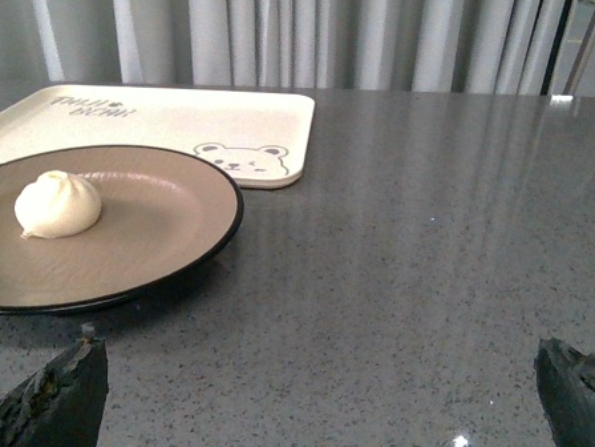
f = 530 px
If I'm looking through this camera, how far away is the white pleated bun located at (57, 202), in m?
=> 0.356 metres
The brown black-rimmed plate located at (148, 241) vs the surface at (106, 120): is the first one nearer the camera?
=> Yes
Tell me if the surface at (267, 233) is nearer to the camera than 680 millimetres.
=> Yes
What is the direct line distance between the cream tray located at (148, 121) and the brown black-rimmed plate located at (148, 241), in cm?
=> 32.0 centimetres
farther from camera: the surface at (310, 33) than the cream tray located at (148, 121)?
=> Yes
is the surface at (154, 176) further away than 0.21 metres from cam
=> Yes
